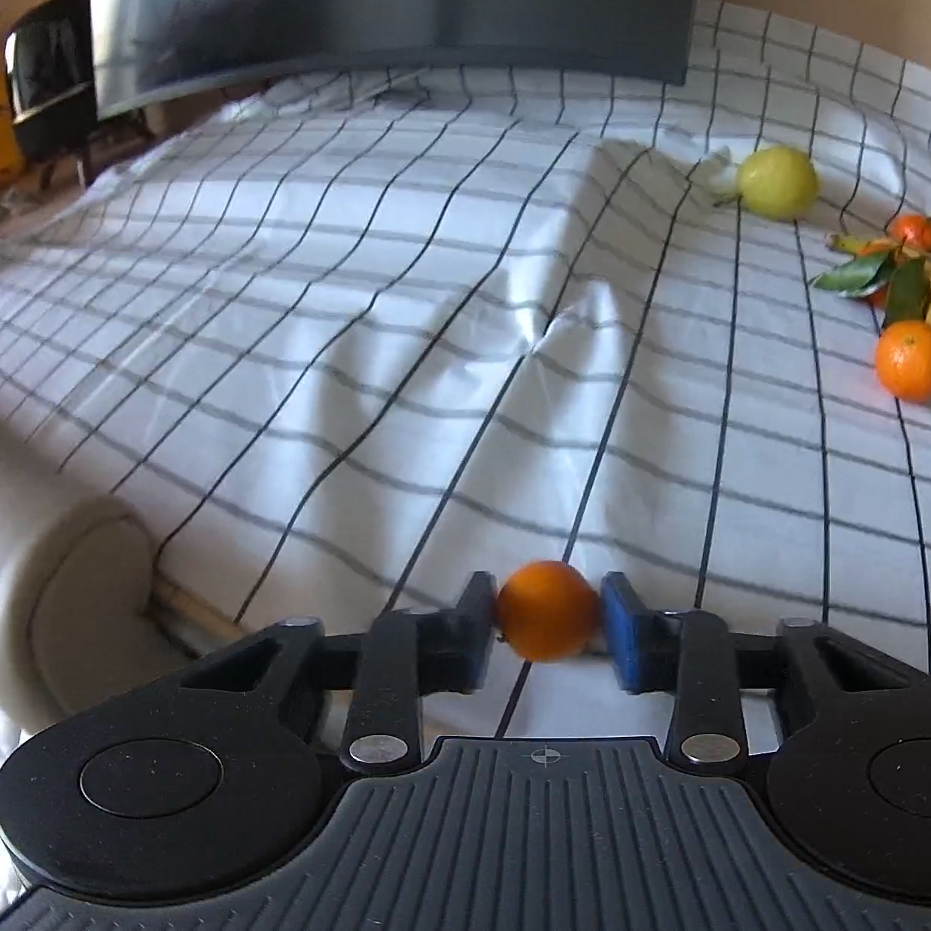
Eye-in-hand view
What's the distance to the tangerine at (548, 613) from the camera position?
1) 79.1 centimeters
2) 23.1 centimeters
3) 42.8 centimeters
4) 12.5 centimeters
4
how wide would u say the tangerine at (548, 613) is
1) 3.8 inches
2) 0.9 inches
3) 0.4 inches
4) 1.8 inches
2
